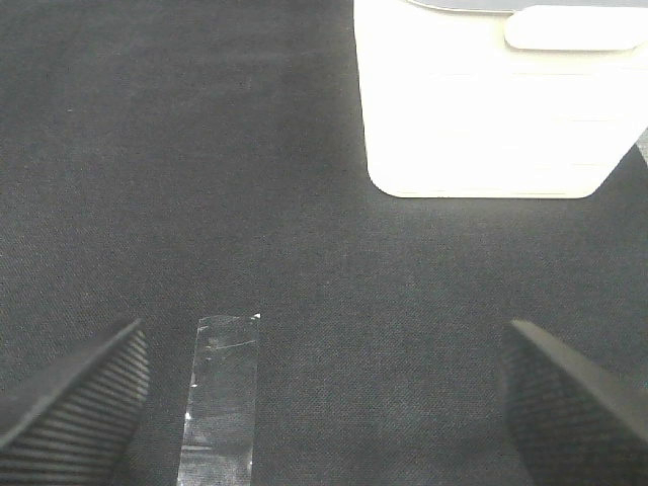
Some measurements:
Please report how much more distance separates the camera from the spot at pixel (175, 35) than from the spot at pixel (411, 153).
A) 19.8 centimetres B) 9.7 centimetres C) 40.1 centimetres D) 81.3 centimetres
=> A
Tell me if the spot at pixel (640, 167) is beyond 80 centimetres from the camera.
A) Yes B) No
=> B
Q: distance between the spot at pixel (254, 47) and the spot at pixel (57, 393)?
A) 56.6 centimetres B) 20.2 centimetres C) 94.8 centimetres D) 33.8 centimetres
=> A
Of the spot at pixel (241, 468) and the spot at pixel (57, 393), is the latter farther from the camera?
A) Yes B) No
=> B
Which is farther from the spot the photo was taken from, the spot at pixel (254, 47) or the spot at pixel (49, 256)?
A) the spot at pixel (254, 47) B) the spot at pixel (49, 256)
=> A
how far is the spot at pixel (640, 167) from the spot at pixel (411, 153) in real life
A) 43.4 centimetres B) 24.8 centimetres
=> B
